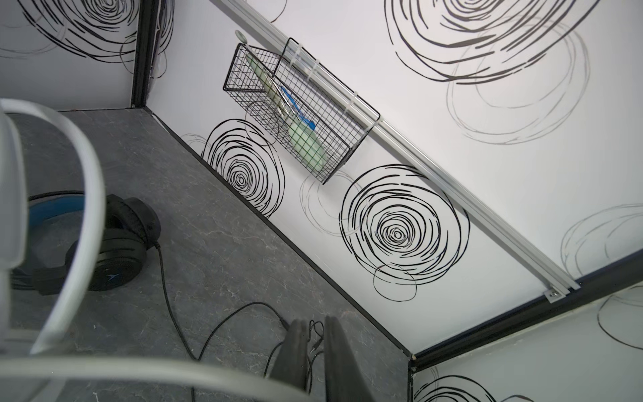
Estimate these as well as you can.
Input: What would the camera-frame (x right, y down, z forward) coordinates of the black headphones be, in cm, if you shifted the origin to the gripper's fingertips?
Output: -32.0, -0.8, 30.3
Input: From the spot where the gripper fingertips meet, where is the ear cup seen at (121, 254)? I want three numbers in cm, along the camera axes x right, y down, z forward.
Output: -30.6, 3.1, 26.3
